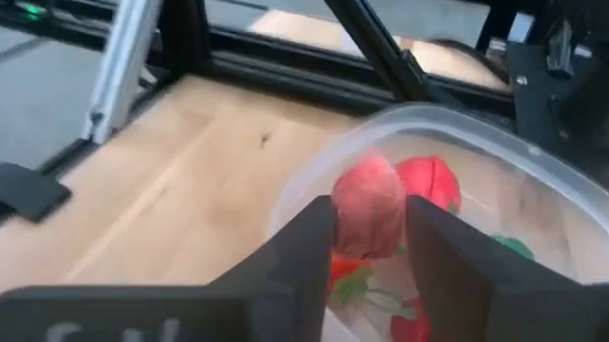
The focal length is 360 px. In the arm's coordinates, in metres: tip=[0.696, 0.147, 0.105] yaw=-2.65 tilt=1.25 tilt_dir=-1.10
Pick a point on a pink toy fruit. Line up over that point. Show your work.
Pink toy fruit: at (369, 197)
Spot straight below the gripper: (373, 206)
Gap right in the picture ≈ -0.003 m
Gap up in the picture ≈ -0.003 m
Picture right, in the arm's axes = (cos(yaw), sin(yaw)) = (cos(-2.65), sin(-2.65)) = (-0.882, -0.472)
Picture up, in the arm's axes = (-sin(yaw), cos(yaw)) = (0.472, -0.882)
Move = gap right × picture right + gap up × picture up = -0.003 × (-0.882, -0.472) + (-0.003) × (0.472, -0.882) = (0.001, 0.004) m
New position = tip + move = (0.696, 0.147) + (0.001, 0.004) = (0.697, 0.151) m
Length of the move = √(0.001² + 0.004²) = 0.004 m
Lined up already (within 0.02 m)? 0.004 < 0.02, so yes
